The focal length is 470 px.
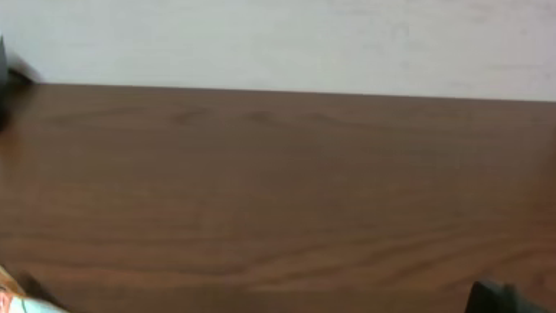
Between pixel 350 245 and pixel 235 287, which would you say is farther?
pixel 350 245

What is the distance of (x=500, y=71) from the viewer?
2.178ft

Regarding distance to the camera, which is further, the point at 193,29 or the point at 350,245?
the point at 193,29

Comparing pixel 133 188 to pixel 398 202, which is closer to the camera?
pixel 133 188

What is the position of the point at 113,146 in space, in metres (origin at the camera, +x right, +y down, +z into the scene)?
(-0.167, -0.010, 0.457)

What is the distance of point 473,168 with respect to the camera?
509mm

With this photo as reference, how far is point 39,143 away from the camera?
17.52 inches

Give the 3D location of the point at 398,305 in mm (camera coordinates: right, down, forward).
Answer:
(80, 101, 328)

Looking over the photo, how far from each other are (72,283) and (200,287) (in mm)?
87

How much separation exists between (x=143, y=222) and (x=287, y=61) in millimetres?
323

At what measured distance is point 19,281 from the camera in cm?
29.5

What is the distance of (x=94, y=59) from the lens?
56.6 centimetres

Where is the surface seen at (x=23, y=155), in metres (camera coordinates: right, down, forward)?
(-0.245, -0.001, 0.424)

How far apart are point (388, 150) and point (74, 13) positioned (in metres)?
0.397

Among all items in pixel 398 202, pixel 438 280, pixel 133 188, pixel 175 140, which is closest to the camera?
pixel 438 280

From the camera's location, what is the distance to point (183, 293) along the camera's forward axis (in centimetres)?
30.9

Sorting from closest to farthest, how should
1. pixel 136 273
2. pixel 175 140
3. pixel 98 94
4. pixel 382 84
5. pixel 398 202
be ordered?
pixel 136 273 < pixel 398 202 < pixel 175 140 < pixel 98 94 < pixel 382 84

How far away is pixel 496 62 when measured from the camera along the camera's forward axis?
0.657m

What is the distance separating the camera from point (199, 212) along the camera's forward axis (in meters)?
0.386

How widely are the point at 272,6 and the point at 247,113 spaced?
0.134 metres

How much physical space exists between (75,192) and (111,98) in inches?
7.73

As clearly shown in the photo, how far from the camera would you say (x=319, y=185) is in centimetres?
44.4

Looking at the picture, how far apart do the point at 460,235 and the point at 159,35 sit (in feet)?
1.308
